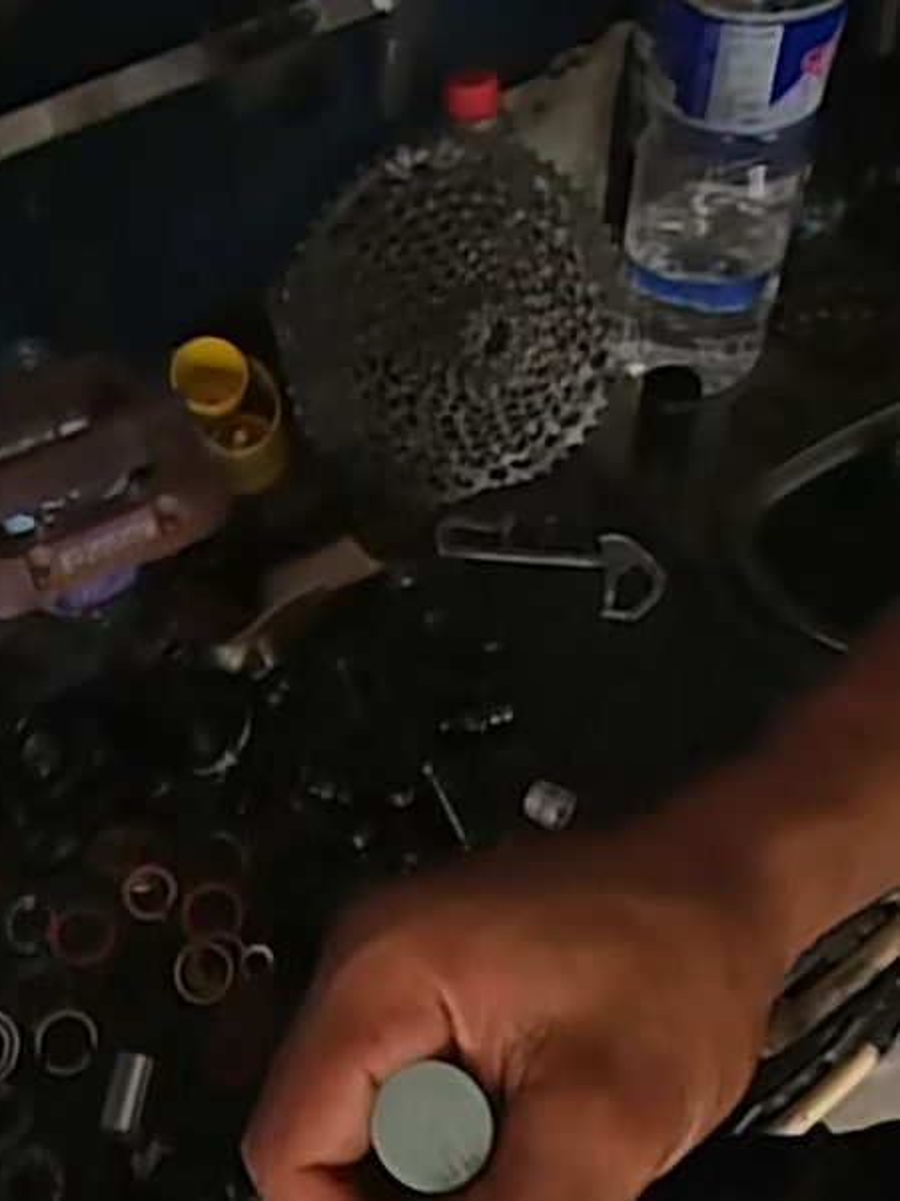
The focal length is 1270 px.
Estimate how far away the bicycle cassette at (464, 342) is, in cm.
69.8
